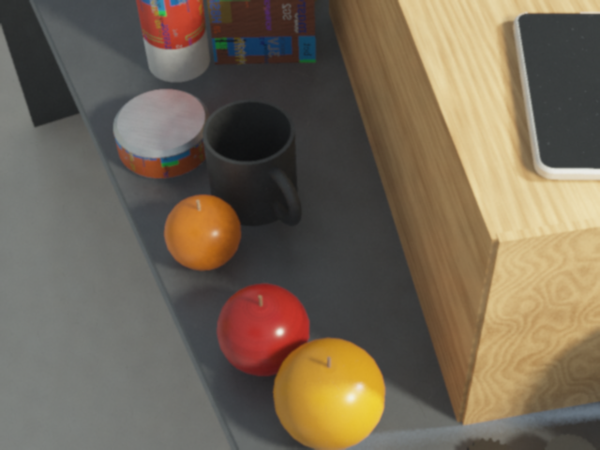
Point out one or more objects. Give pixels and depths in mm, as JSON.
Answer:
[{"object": "can", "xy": [161, 133], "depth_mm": 863}]

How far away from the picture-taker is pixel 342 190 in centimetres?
86.2

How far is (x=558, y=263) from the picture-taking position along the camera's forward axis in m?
0.581

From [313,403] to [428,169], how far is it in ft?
0.579

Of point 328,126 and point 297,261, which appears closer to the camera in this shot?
point 297,261

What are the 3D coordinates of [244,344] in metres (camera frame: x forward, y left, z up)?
(0.704, 0.039, -0.084)

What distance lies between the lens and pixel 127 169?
0.886 metres

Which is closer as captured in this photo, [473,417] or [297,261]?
[473,417]

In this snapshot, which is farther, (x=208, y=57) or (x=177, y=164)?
(x=208, y=57)

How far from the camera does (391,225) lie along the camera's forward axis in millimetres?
836

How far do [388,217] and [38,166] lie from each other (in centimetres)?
121.6

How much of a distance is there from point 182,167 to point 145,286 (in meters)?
0.880

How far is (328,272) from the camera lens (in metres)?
0.806

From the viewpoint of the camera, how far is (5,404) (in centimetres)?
157.6

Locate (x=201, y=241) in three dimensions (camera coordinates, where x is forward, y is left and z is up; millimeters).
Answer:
(771, 76, -13)

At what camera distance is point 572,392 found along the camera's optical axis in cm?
70.6

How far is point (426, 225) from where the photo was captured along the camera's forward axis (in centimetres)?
72.0

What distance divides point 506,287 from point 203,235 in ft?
0.879
